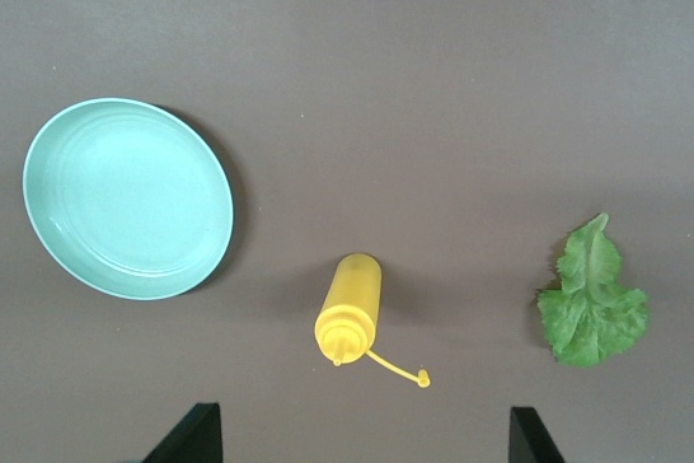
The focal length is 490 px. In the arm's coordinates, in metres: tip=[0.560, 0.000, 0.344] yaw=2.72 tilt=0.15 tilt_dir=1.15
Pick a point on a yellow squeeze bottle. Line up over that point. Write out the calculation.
Yellow squeeze bottle: pixel (350, 313)
Spot straight below the gripper: (387, 206)
Offset right in the picture ≈ -0.028 m
Offset up in the picture ≈ -0.055 m
Picture right, in the arm's axes = (cos(yaw), sin(yaw)) = (cos(2.72), sin(2.72)) = (-0.912, 0.409)
Picture up, in the arm's axes = (-sin(yaw), cos(yaw)) = (-0.409, -0.912)
Move = offset right · picture right + offset up · picture up = -0.028 · (-0.912, 0.409) + (-0.055) · (-0.409, -0.912) = (0.048, 0.039) m
Goal = tip + move = (0.560, 0.000) + (0.048, 0.039) = (0.608, 0.039) m
Length of the move = √(0.048² + 0.039²) = 0.062 m
Lined up before the move (within 0.02 m)? 0.062 ≥ 0.02, so no
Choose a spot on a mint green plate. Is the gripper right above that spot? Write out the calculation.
Mint green plate: pixel (129, 199)
Spot straight below the gripper: (387, 206)
Offset right in the picture ≈ -0.258 m
Offset up in the picture ≈ 0.013 m
Picture right, in the arm's axes = (cos(yaw), sin(yaw)) = (cos(2.72), sin(2.72)) = (-0.912, 0.409)
Picture up, in the arm's axes = (-sin(yaw), cos(yaw)) = (-0.409, -0.912)
Move = offset right · picture right + offset up · picture up = -0.258 · (-0.912, 0.409) + 0.013 · (-0.409, -0.912) = (0.230, -0.117) m
Goal = tip + move = (0.560, 0.000) + (0.230, -0.117) = (0.790, -0.117) m
Length of the move = √(0.230² + (-0.117)²) = 0.258 m
Lined up (within 0.02 m)? 0.258 ≥ 0.02, so no
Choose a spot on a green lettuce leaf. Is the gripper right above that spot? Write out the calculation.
Green lettuce leaf: pixel (595, 318)
Spot straight below the gripper: (387, 206)
Offset right in the picture ≈ 0.220 m
Offset up in the picture ≈ -0.123 m
Picture right, in the arm's axes = (cos(yaw), sin(yaw)) = (cos(2.72), sin(2.72)) = (-0.912, 0.409)
Picture up, in the arm's axes = (-sin(yaw), cos(yaw)) = (-0.409, -0.912)
Move = offset right · picture right + offset up · picture up = 0.220 · (-0.912, 0.409) + (-0.123) · (-0.409, -0.912) = (-0.150, 0.202) m
Goal = tip + move = (0.560, 0.000) + (-0.150, 0.202) = (0.410, 0.202) m
Length of the move = √((-0.150)² + 0.202²) = 0.252 m
Lined up (within 0.02 m)? 0.252 ≥ 0.02, so no
